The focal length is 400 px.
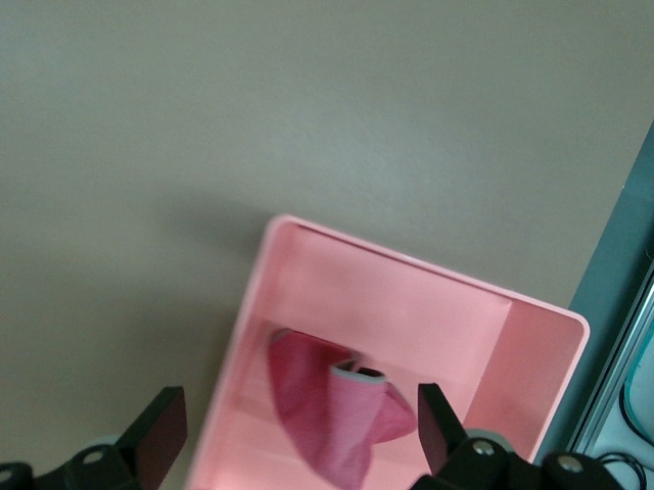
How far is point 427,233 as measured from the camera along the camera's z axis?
0.37 metres

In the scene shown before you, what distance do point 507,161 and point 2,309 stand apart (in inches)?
20.02

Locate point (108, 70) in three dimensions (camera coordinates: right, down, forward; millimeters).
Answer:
(-203, -162, 361)

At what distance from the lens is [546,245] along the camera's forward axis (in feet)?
1.22

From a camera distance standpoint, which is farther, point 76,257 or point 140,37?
point 76,257

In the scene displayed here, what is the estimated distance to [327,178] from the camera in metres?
0.37

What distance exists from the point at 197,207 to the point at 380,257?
17.8 cm

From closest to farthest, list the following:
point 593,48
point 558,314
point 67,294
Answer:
point 558,314
point 593,48
point 67,294

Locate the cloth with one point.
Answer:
(328,409)

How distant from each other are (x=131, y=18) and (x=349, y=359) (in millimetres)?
369

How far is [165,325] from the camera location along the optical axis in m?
0.39

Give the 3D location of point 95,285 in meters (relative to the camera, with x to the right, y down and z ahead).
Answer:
(-0.228, 0.038, 0.383)

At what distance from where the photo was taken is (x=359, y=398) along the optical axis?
29.8 centimetres

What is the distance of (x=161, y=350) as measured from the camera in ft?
1.27

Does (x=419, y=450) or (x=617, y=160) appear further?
(x=419, y=450)

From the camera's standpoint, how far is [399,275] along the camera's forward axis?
37.2 cm

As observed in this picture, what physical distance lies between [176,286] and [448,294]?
26.1 cm

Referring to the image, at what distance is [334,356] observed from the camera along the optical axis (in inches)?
14.04

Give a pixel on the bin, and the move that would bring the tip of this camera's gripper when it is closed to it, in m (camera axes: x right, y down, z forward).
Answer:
[388,296], offset (0.067, -0.012, 0.211)
